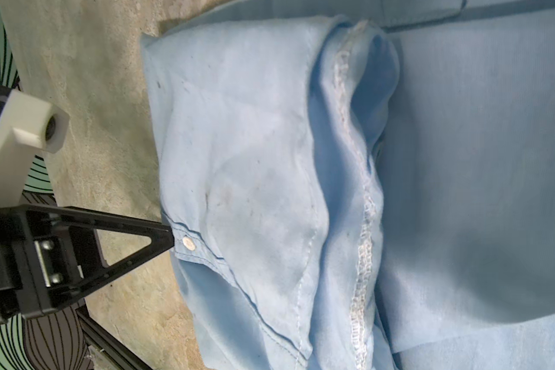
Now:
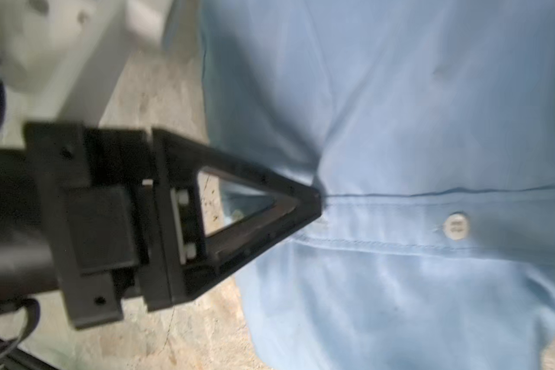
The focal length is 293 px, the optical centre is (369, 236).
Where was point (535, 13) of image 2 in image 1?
out of view
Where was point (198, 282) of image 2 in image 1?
moved
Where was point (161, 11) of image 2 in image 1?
moved
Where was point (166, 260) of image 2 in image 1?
moved
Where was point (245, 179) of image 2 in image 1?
moved
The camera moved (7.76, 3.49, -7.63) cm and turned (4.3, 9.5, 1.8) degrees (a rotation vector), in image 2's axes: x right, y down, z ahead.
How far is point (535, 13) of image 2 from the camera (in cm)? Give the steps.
In image 1: out of view, so can't triangulate
Depth by eye ≈ 12.5 cm
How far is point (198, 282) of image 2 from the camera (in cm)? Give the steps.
In image 1: it moved, so can't triangulate
Depth by eye ≈ 12.0 cm
